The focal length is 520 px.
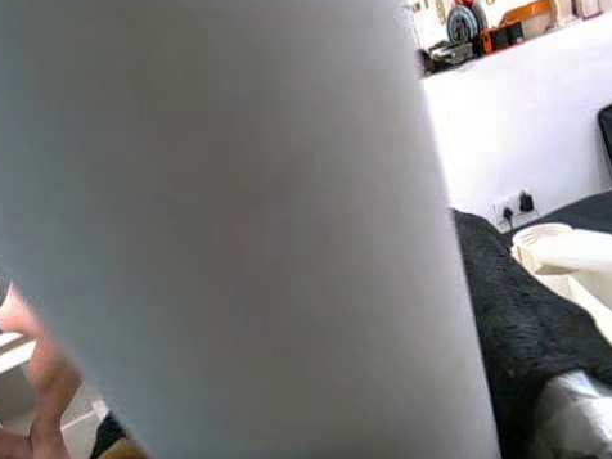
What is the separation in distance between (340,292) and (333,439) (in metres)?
0.020

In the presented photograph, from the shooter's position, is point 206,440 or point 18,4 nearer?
point 18,4

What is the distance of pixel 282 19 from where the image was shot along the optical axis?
45 millimetres

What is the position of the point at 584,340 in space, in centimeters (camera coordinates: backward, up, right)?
(-6.8, -1.4, 3.6)

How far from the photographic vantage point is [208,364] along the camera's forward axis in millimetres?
58

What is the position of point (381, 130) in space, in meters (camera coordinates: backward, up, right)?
(-0.053, 0.010, 0.007)

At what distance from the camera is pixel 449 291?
64 millimetres

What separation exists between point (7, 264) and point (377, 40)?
0.145ft

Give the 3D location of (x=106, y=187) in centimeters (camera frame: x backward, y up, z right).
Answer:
(-4.8, 0.4, -1.9)

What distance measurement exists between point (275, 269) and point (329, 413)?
20 mm

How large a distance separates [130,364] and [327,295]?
0.024m

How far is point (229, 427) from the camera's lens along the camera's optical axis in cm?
6.2

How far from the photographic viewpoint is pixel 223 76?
4.5 centimetres

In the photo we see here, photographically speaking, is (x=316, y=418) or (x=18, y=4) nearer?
(x=18, y=4)

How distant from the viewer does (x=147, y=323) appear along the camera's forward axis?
5.6cm

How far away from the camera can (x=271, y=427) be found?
61 mm

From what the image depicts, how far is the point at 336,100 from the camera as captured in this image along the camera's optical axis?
4.9 cm

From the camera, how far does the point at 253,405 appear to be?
6.0 centimetres
